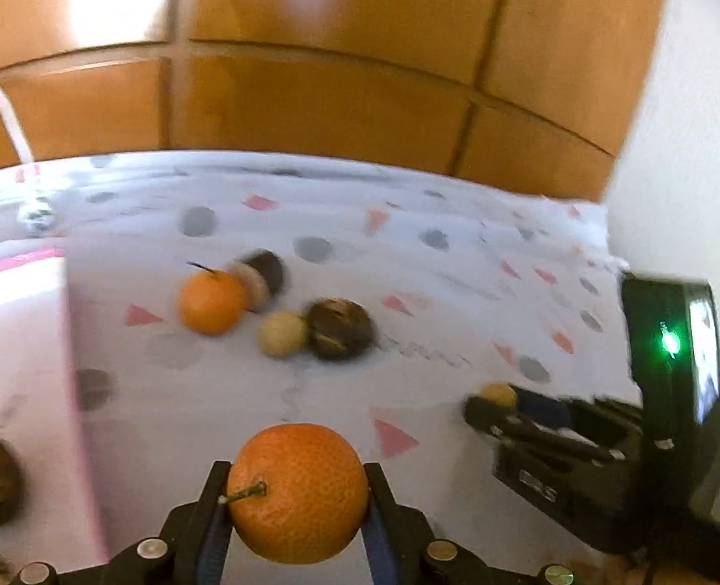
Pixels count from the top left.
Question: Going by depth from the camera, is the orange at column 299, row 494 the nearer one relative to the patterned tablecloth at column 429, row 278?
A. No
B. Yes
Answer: B.

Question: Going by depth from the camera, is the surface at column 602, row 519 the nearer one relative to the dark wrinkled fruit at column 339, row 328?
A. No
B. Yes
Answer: B.

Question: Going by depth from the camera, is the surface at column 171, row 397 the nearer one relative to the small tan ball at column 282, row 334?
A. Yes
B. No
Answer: A.

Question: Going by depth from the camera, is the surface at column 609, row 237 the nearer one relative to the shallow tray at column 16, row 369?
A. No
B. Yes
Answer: A.

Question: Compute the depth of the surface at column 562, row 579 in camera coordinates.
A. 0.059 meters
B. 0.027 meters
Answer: A.

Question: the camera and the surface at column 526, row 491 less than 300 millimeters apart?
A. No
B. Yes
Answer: B.

